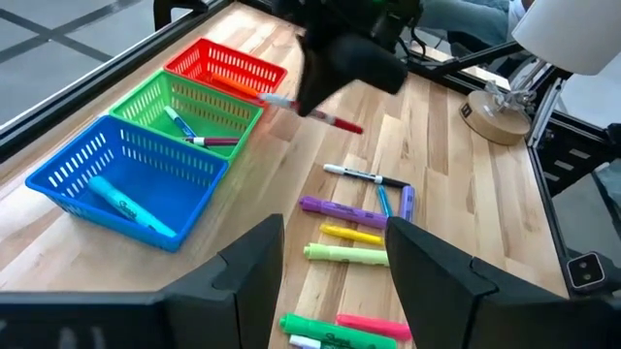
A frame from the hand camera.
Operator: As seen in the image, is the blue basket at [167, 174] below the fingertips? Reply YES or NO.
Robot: NO
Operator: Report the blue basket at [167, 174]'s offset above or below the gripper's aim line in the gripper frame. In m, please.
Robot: down 0.075 meters
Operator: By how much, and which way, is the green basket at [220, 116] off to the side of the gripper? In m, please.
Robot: left 0.144 meters
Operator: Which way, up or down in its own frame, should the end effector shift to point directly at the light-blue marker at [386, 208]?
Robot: down
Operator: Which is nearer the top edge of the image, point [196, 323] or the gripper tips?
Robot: the gripper tips
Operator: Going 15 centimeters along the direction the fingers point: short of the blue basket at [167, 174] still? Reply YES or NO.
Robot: YES
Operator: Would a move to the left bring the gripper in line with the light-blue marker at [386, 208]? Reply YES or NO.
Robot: NO
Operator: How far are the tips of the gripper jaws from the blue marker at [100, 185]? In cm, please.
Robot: approx. 33.6 centimeters
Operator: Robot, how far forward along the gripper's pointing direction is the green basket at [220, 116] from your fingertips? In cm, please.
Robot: approx. 35.9 centimeters
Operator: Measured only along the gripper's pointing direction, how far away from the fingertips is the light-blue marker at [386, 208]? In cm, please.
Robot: approx. 30.6 centimeters
